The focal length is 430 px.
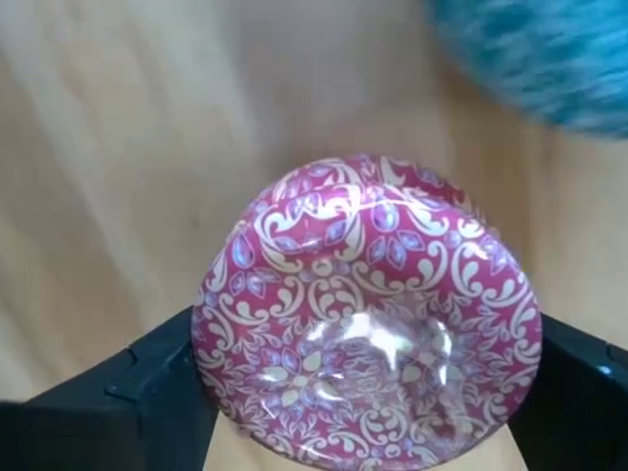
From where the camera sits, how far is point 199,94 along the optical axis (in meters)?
0.109

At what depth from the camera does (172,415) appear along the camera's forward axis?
6.9 centimetres

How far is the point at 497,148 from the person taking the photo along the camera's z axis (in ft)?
0.332

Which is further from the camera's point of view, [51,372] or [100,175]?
[51,372]

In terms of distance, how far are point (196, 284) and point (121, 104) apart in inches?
2.29

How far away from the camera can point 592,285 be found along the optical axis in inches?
4.44

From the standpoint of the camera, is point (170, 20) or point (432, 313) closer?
point (432, 313)

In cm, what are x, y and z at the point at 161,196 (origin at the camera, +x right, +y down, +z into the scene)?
(-4.5, -1.1, 12.5)

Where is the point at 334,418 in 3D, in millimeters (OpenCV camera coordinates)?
(4, 38, 87)

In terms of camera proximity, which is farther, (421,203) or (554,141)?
(554,141)

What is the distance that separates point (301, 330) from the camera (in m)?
0.080

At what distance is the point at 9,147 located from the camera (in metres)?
0.127

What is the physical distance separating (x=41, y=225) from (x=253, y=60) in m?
0.092

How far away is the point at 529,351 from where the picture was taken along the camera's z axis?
0.240 ft

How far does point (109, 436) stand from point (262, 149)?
0.255ft

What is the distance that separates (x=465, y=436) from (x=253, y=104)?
90 mm

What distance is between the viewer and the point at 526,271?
0.115m

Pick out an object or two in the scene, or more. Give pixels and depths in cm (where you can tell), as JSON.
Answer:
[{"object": "pink holder", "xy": [368, 315], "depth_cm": 7.8}, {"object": "blue holder", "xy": [588, 59]}]
